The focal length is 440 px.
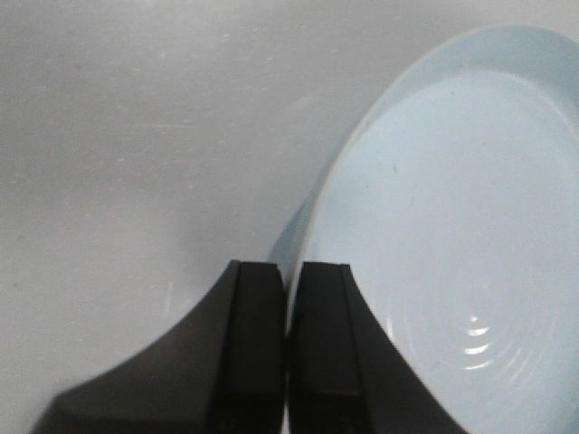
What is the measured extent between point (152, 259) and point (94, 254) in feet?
0.07

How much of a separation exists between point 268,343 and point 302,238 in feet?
0.26

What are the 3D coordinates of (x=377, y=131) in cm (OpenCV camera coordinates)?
(2.9, -2.2, 14.8)

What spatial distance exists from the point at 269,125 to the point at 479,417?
14.0 centimetres

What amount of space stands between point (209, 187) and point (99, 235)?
4.3 cm

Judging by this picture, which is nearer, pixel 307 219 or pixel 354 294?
pixel 354 294

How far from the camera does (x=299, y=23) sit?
0.17m

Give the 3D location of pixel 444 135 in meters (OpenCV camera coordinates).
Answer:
(0.055, -0.022, 0.157)

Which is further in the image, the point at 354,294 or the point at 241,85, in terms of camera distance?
the point at 241,85

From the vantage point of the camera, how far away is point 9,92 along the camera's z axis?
0.500ft

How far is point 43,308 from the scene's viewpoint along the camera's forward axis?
16.2 cm

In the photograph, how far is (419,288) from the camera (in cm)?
16.1

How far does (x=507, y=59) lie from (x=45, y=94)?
0.16m

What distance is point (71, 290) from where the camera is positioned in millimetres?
163

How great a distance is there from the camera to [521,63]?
0.527ft

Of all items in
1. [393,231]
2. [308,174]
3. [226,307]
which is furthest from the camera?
[308,174]

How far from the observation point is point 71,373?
0.547ft

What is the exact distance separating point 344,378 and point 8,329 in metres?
0.14

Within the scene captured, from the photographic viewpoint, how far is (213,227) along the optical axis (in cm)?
17.2

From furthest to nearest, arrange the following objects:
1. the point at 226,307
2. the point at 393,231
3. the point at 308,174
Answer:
the point at 308,174 > the point at 393,231 > the point at 226,307

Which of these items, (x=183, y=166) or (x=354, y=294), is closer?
(x=354, y=294)

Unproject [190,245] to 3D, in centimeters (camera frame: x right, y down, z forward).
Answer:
(-3.8, 1.9, 17.1)

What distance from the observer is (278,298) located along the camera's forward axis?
97mm
